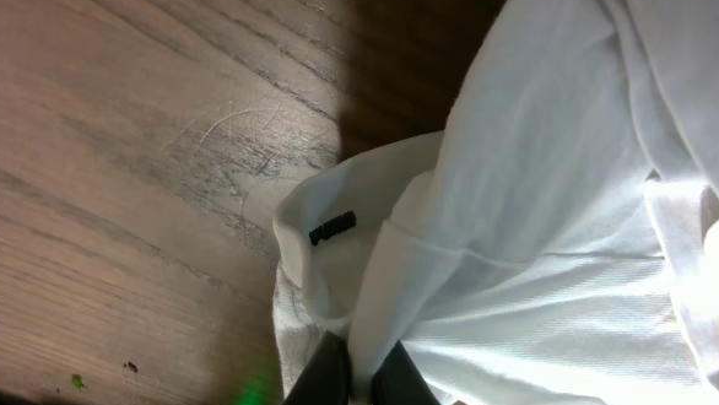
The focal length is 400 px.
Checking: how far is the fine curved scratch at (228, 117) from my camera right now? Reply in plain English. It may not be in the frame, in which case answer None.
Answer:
The fine curved scratch at (228, 117) sits about 12 centimetres away.
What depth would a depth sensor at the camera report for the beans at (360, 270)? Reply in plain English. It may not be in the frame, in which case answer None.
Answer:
None
